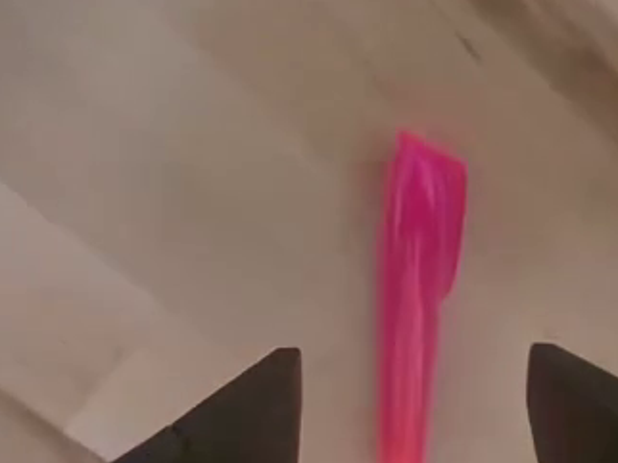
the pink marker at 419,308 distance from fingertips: 2 centimetres.
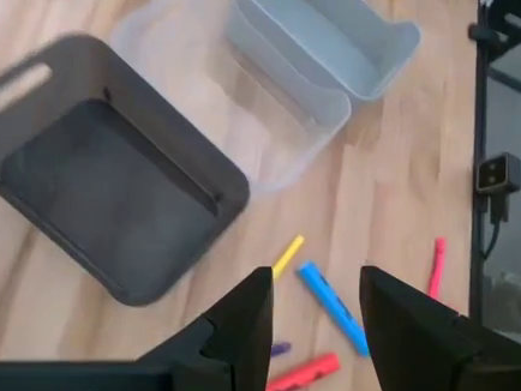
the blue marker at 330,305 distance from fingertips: 30 centimetres.
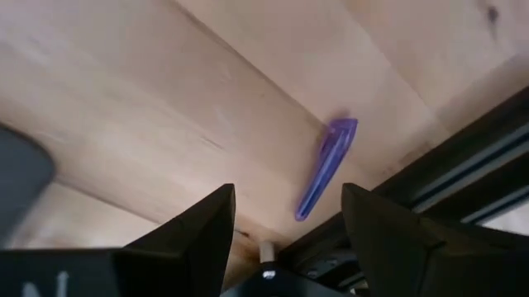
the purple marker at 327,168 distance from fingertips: 7 centimetres.
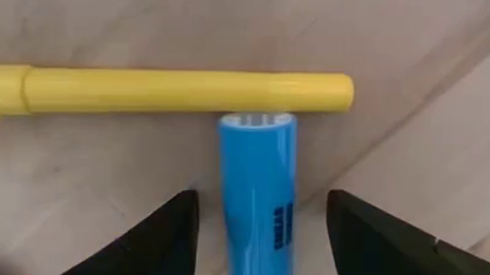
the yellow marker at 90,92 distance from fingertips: 6 centimetres.
